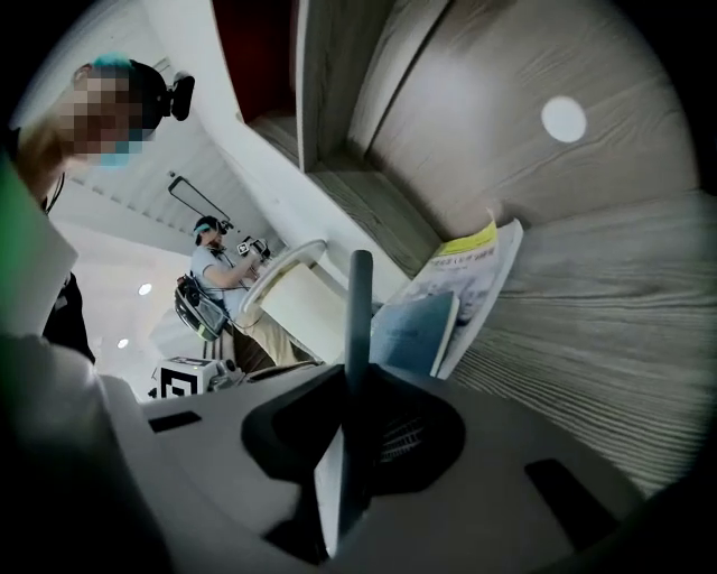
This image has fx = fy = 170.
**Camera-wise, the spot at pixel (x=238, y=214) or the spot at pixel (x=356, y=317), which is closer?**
The spot at pixel (x=356, y=317)

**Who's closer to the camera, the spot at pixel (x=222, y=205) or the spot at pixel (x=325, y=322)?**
The spot at pixel (x=325, y=322)

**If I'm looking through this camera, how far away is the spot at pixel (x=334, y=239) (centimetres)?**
103.3cm

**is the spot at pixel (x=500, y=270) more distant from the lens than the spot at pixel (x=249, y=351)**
No

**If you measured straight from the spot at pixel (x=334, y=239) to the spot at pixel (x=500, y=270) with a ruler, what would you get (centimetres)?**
96.0cm

